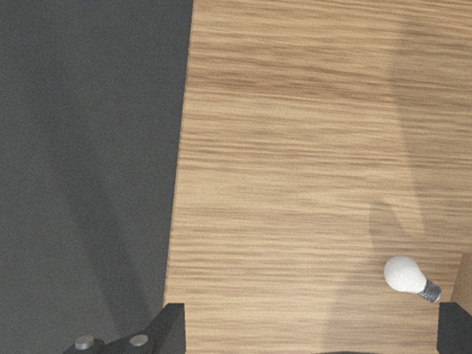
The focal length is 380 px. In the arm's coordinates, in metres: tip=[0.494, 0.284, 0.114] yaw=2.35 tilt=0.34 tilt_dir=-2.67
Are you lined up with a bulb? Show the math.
Bulb: pixel (410, 279)
Going straight down, the gripper lands at: (277, 285)
Gap right in the image ≈ 0.091 m
Gap up in the image ≈ 0.007 m
Image right, in the arm's axes = (cos(yaw), sin(yaw)) = (cos(2.35), sin(2.35)) = (-0.703, 0.711)
Image up, in the arm's axes = (-sin(yaw), cos(yaw)) = (-0.711, -0.703)
Move = gap right * image right + gap up * image up = 0.091 * (-0.703, 0.711) + 0.007 * (-0.711, -0.703) = (-0.069, 0.060) m
Target = tip + move = (0.494, 0.284) + (-0.069, 0.060) = (0.425, 0.344) m
Length of the move = sqrt((-0.069)^2 + 0.060^2) = 0.091 m
Lined up (within 0.02 m)? 0.091 >= 0.02, so no
